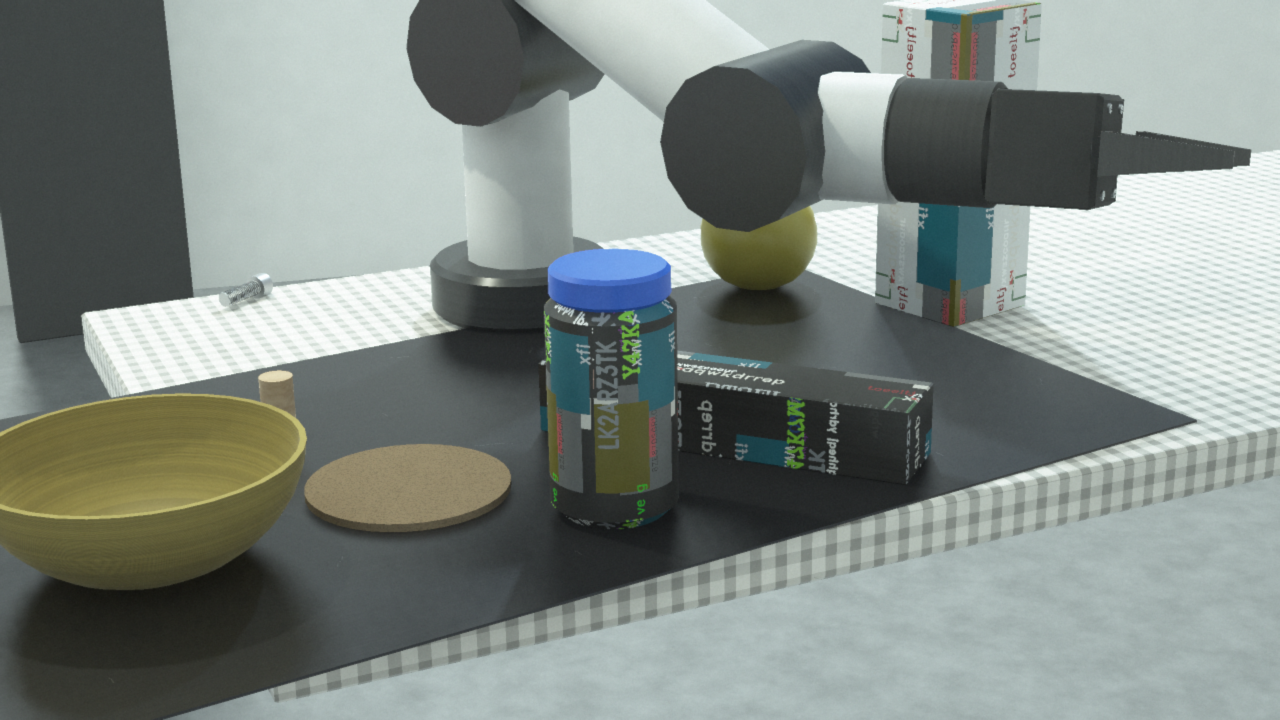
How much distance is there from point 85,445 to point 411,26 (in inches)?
14.25

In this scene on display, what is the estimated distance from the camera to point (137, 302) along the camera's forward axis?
3988mm

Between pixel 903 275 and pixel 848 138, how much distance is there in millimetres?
220

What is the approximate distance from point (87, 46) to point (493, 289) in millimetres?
2941

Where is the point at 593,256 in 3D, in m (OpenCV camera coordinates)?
(-0.022, -0.048, 0.841)

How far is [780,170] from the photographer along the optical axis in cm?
94.2

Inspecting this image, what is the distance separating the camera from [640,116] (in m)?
4.421

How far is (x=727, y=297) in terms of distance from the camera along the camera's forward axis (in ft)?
3.901

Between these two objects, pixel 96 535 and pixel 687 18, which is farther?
pixel 687 18

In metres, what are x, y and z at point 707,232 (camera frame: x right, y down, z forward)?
(0.044, -0.083, 1.183)

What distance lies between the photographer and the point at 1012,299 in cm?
115.1

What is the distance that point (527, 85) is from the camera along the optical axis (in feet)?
3.521

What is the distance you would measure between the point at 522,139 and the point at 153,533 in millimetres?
437

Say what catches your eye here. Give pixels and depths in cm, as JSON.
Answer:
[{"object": "jar", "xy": [612, 387], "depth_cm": 81.6}, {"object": "coaster", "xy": [407, 488], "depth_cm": 88.5}]

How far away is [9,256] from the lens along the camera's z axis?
384.5cm

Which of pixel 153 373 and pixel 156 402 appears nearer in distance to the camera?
pixel 156 402

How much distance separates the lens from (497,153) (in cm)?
111.1

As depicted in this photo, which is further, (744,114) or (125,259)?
(125,259)
